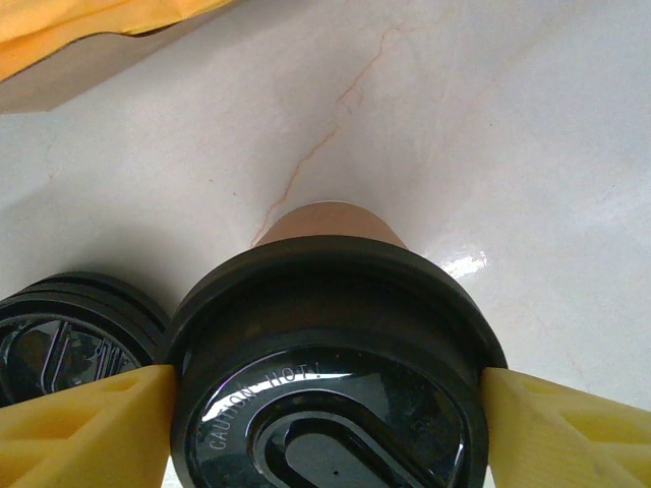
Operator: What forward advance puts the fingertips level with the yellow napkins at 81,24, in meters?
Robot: Approximately 0.054 meters.
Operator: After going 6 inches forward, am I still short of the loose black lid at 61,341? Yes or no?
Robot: No
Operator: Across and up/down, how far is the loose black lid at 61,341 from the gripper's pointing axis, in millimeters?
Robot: Move 112 millimeters to the left and 39 millimeters down.
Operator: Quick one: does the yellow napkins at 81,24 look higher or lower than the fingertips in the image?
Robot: The yellow napkins at 81,24 is higher in the image.
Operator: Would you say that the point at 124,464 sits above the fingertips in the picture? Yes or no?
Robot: No.
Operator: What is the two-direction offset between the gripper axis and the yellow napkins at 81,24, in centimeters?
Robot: The in-plane displacement from the gripper axis to the yellow napkins at 81,24 amounts to 6.8 centimeters to the left and 7.7 centimeters up.
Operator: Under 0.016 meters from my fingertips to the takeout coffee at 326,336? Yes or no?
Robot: No
